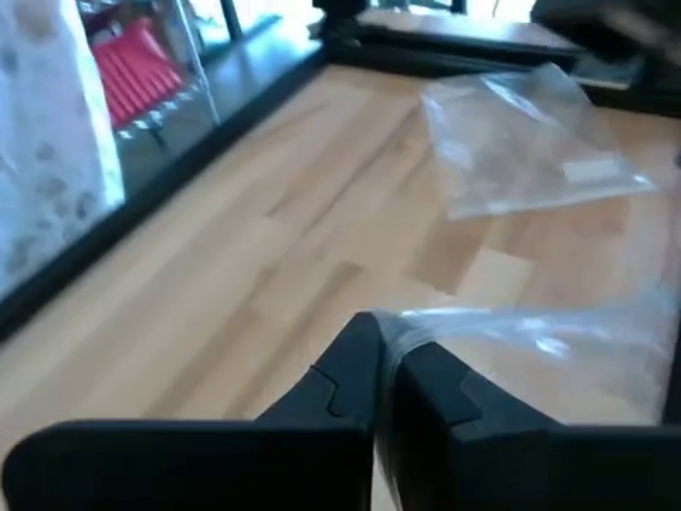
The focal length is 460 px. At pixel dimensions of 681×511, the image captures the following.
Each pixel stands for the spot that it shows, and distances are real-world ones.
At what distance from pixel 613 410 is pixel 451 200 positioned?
0.638 feet

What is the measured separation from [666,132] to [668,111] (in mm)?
28

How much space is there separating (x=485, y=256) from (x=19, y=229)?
4.154 feet

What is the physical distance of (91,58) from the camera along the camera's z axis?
45.43 inches

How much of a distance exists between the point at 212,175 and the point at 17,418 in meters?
0.259

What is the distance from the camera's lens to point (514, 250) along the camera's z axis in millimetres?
342

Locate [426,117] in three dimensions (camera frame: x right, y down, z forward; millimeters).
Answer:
(89, -144, 482)

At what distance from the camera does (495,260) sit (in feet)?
1.107

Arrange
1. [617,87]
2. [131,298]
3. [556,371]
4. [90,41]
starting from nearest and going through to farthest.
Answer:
[556,371], [131,298], [617,87], [90,41]

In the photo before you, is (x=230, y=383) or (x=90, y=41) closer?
(x=230, y=383)

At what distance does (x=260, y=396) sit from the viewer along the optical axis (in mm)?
280

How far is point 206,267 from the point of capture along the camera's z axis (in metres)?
0.362

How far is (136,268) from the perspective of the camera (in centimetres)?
36.9

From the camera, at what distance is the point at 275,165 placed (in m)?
0.450

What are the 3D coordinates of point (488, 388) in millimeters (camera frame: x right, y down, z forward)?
(22, 20, 69)

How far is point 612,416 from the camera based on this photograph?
0.831 feet

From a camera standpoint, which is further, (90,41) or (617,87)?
(90,41)
